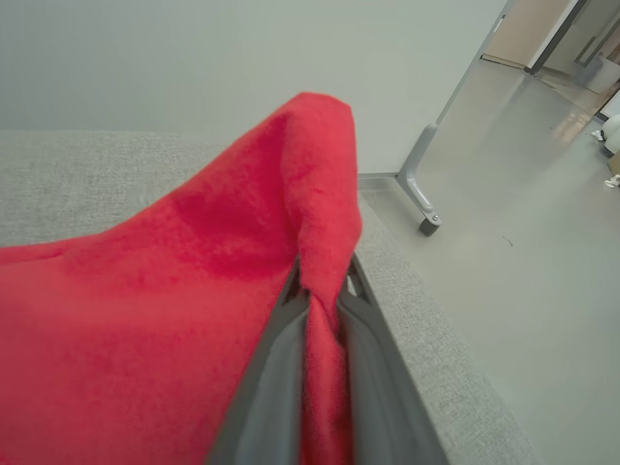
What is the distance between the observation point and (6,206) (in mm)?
172

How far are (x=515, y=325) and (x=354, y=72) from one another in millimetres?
651

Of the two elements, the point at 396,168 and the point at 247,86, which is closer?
the point at 247,86

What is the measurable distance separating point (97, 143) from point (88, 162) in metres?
0.027

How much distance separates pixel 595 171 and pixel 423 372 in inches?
82.78

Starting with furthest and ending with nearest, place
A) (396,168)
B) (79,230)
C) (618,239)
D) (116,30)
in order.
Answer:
(618,239) > (396,168) > (116,30) > (79,230)

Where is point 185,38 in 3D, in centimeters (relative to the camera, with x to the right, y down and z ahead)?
(-18.3, -28.5, 46.2)

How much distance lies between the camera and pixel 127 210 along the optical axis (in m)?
0.196

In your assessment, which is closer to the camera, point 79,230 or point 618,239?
point 79,230

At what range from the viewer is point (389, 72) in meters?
0.638

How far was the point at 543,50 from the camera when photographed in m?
3.163

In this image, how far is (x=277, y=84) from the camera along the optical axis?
0.567 metres

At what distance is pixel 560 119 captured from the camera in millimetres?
2173

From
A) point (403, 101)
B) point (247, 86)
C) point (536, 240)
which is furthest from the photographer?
point (536, 240)

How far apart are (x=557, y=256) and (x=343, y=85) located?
882 millimetres

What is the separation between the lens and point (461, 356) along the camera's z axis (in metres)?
0.203

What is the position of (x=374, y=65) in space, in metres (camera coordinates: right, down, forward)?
(0.126, -0.325, 0.614)

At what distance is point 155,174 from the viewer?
230 mm

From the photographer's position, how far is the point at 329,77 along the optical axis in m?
0.596

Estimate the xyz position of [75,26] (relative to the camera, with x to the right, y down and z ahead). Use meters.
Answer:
(-0.306, -0.270, 0.403)

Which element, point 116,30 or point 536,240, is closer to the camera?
point 116,30

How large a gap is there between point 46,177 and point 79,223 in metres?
0.048

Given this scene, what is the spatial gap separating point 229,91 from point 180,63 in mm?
87
